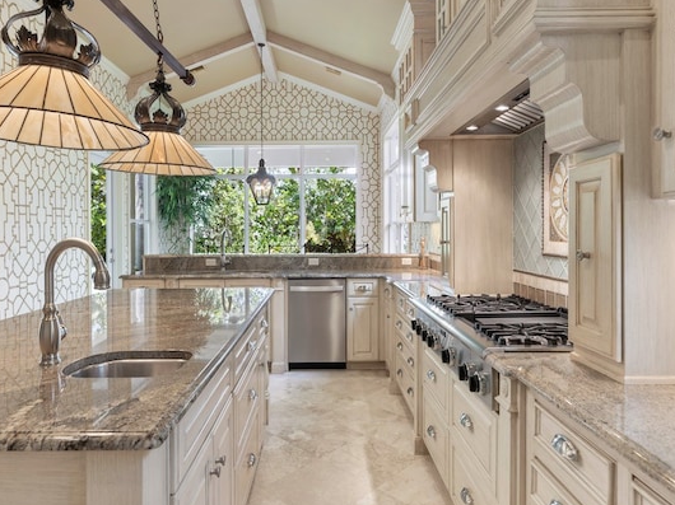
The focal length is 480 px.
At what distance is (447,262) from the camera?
3140 mm

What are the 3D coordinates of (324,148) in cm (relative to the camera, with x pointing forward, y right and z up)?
(791, -22, 172)

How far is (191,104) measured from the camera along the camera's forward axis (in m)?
7.72

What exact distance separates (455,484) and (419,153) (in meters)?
1.88

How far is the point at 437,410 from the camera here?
2.43 metres

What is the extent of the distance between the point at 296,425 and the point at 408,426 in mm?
762

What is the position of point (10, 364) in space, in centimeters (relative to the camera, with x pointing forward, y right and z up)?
(139, -95, -33)

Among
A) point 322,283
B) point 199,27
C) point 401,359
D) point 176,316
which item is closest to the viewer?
point 176,316

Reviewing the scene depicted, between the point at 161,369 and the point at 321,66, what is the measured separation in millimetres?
5930

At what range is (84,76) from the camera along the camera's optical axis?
4.13 ft

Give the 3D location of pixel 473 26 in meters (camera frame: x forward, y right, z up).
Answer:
(1.81, 0.51, 0.85)

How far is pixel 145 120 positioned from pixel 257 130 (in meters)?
5.93

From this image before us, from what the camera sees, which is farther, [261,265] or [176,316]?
[261,265]

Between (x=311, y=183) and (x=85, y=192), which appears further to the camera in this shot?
(x=311, y=183)

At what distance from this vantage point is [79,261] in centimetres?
528

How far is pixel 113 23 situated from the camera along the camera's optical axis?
4821 mm

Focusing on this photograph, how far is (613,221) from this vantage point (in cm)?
130

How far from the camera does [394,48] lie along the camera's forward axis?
5.18 meters

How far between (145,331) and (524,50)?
1.66m

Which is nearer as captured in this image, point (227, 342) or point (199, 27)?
point (227, 342)

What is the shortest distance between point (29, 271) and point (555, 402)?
4506 mm

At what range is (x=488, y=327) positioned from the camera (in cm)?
189

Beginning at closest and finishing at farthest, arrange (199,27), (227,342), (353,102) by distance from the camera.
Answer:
(227,342) → (199,27) → (353,102)
